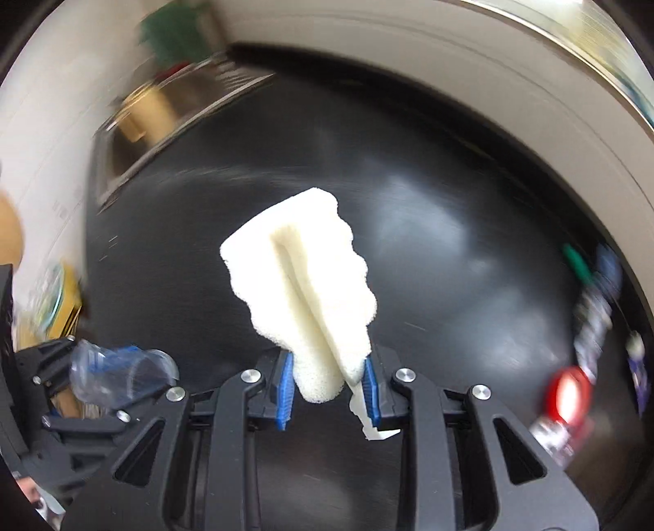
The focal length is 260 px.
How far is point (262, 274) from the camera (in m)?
0.091
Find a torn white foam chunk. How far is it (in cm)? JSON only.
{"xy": [303, 286], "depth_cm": 9.2}
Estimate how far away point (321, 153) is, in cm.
22.8
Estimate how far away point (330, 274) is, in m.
0.089
